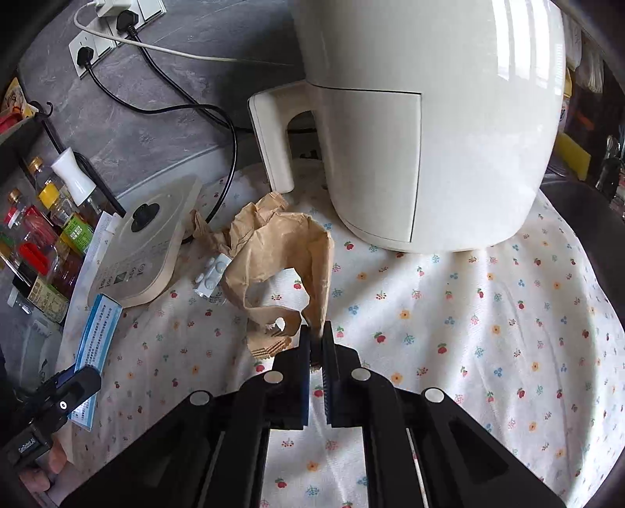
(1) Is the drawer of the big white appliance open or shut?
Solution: The drawer is shut.
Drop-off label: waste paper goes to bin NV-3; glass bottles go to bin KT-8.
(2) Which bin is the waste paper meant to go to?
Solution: The waste paper goes to bin NV-3.
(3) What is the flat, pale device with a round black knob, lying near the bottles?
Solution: An induction or electric hob, or a kitchen scale
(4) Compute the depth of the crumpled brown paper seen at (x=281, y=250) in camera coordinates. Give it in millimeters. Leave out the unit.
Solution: 124
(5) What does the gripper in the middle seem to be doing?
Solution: Picking up crumpled brown paper
